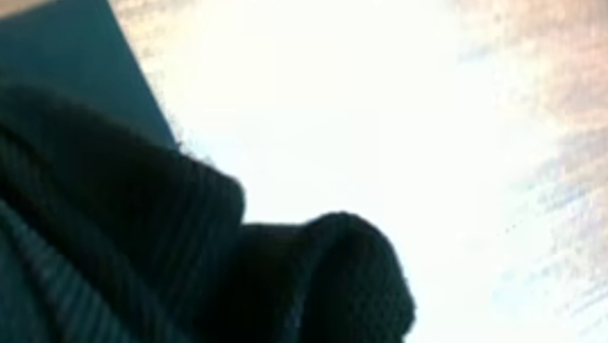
I'm wondering how far the spot at pixel (518,169) is from the spot at pixel (529,44).
A: 28mm
B: 7mm
C: 57mm
D: 14mm
C: 57mm
Where along the depth axis is the spot at pixel (207,121), counting from the camera?
A: 241mm
B: 118mm
A: 241mm
Camera distance of the spot at pixel (518,169)?
A: 188mm
B: 321mm
B: 321mm
So is the spot at pixel (214,137) further from the camera than 100mm, would you say?
A: No
B: Yes
B: Yes
does the spot at pixel (595,19) exceed 700mm in distance from the camera
A: Yes
B: No
B: No
Which is closer to where the photo was taken from, the spot at pixel (1,51) or the spot at pixel (497,294)?
A: the spot at pixel (1,51)
B: the spot at pixel (497,294)
A: the spot at pixel (1,51)
The spot at pixel (529,44): more than 200mm from the lens or not?
A: No
B: Yes
B: Yes
